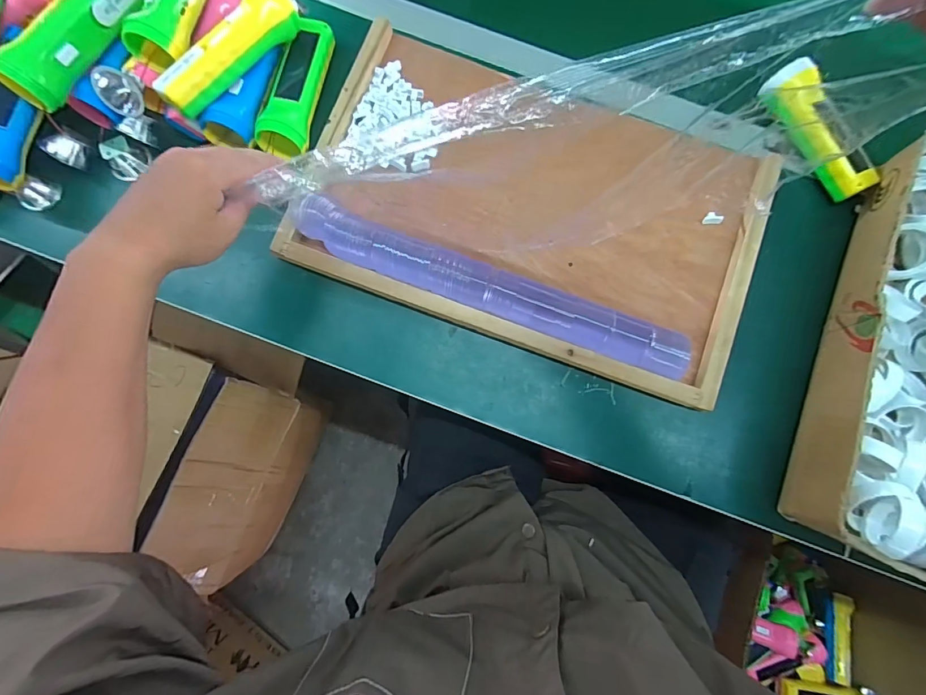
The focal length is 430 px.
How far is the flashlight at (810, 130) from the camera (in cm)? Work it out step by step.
Endpoints: (780, 68), (853, 196)
True span ≈ 16.0 cm
Span in the image = √((853 − 780)² + (196 − 68)²) = 147 px
Distance = focal length × true span ÷ span in the image = 430 × 16.0 ÷ 147 = 46.8 cm
